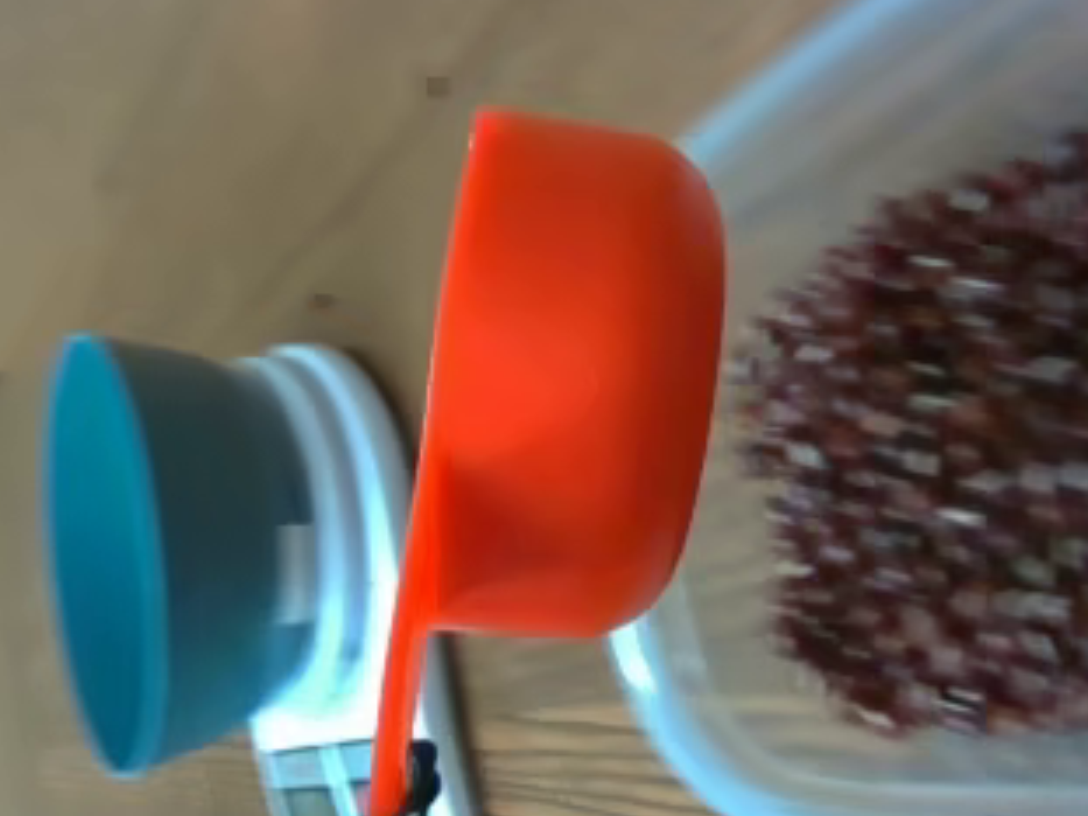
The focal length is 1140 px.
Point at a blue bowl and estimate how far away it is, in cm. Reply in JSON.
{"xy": [173, 457], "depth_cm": 36.5}
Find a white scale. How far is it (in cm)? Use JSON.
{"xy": [337, 555], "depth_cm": 39.8}
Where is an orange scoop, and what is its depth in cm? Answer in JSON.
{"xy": [578, 323], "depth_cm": 11.3}
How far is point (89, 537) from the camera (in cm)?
49.9
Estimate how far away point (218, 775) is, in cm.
63.8
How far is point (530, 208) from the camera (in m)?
0.115
